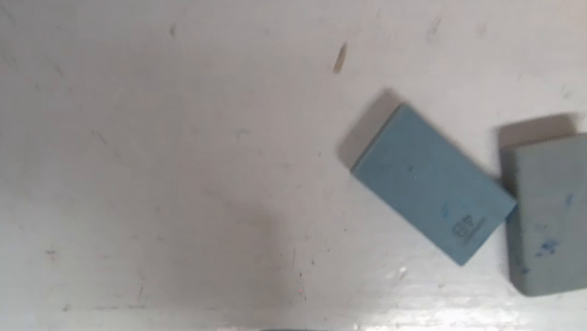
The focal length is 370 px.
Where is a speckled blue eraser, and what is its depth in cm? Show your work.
Position in the image: (410, 166)
Edge pixels: (375, 136), (490, 234)
Size in the image = sqrt((490 - 375)^2 + (234 - 136)^2) = 151 px
Real size ≈ 4.4 cm
Distance = focal length * real size / size in the image = 370 * 4.4 / 151 = 10.8 cm
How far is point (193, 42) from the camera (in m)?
0.112
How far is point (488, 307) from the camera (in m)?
0.124
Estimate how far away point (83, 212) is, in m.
0.122
